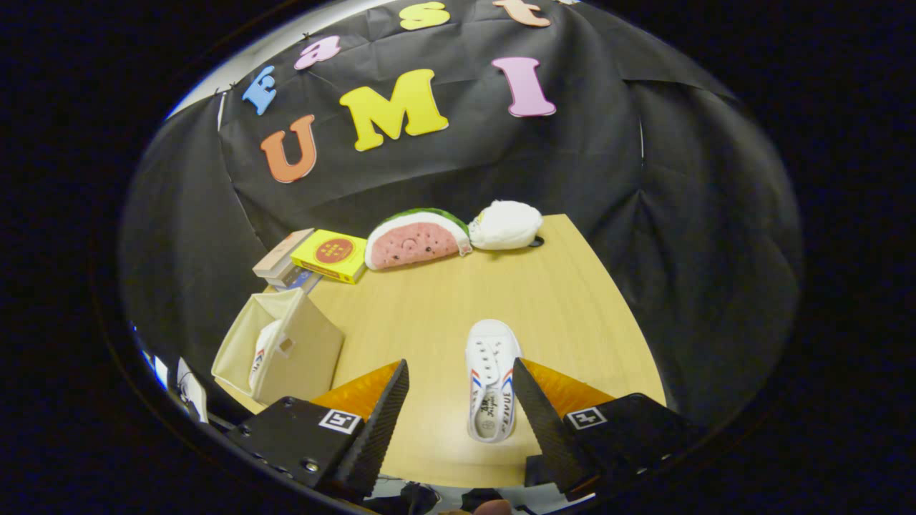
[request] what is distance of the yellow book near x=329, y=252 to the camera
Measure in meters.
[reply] 0.636
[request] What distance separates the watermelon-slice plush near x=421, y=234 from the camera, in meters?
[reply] 0.583
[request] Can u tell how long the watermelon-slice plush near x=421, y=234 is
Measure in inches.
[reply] 10.8
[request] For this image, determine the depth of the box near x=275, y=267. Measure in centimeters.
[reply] 56.8
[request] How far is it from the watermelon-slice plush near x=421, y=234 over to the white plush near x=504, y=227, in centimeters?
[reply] 21.0
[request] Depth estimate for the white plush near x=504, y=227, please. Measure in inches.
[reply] 21.3
